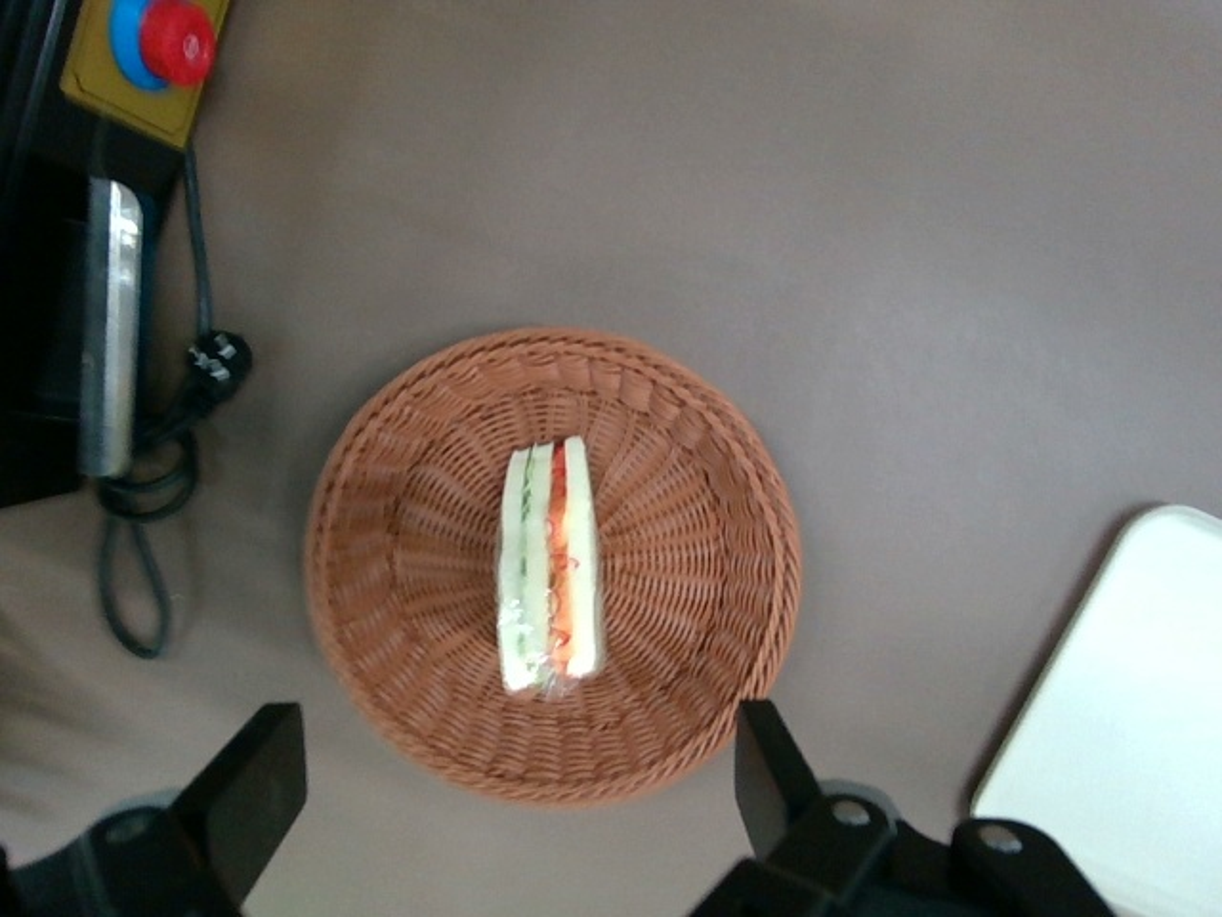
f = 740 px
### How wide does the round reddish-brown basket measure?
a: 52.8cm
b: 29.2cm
b

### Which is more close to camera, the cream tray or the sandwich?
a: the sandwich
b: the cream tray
a

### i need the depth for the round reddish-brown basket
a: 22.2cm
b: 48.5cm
b

